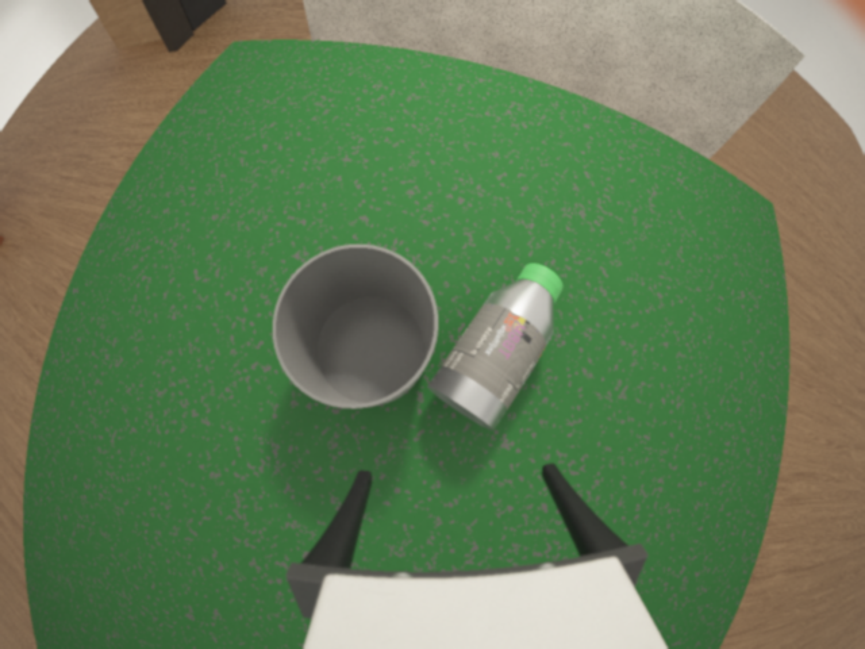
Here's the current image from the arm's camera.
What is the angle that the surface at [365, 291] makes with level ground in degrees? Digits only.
85

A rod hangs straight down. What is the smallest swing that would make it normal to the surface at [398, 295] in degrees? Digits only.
87

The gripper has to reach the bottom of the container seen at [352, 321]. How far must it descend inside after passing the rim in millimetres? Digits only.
72

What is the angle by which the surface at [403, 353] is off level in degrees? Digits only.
0

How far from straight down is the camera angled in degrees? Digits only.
15

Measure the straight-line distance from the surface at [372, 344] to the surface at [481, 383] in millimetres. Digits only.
86

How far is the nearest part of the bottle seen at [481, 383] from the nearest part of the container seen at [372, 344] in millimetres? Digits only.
7

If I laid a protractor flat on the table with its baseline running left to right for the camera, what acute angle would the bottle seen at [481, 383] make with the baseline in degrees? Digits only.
55

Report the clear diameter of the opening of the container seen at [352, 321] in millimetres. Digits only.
81

